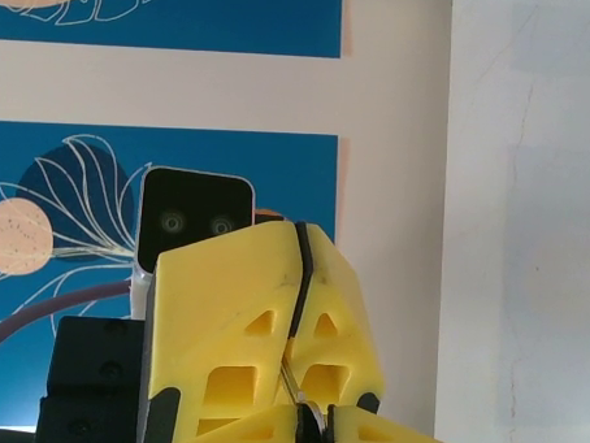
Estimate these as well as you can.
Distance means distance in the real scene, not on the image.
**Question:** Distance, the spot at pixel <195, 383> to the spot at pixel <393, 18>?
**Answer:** 28.3 in.

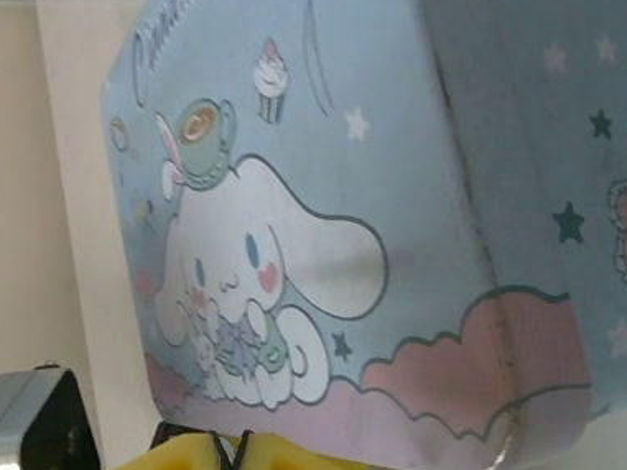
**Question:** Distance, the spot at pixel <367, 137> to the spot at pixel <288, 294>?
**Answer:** 1.7 in.

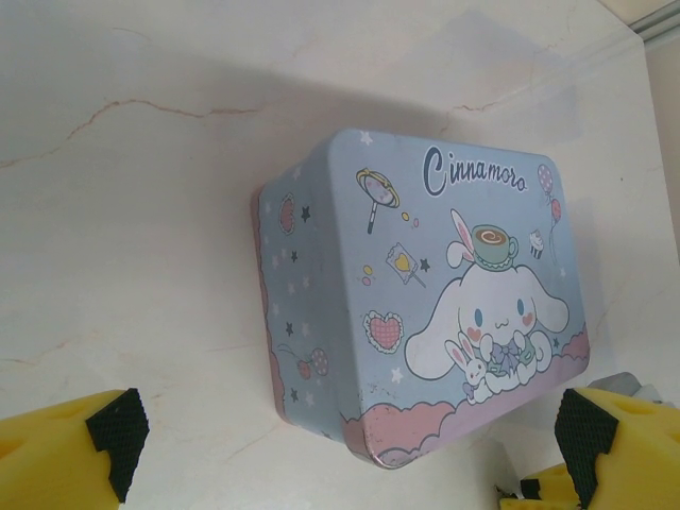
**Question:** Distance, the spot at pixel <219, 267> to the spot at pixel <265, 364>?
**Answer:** 2.1 in.

